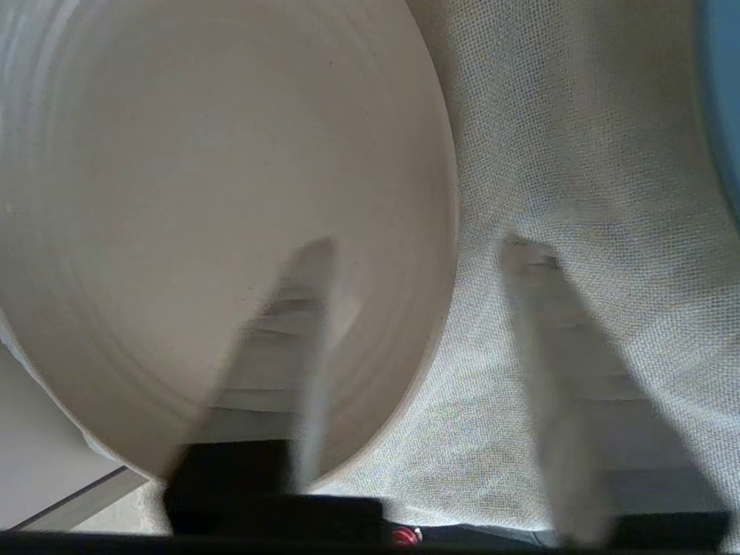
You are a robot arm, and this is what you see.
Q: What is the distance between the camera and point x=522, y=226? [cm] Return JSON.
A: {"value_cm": 12.0}
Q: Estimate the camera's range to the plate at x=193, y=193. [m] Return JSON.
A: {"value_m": 0.173}
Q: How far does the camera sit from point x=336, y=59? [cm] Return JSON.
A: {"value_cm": 14.0}
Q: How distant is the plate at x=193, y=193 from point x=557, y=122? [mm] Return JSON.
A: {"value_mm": 120}
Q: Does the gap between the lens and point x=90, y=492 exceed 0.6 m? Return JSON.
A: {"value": false}
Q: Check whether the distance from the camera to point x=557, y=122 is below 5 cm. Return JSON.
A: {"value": false}
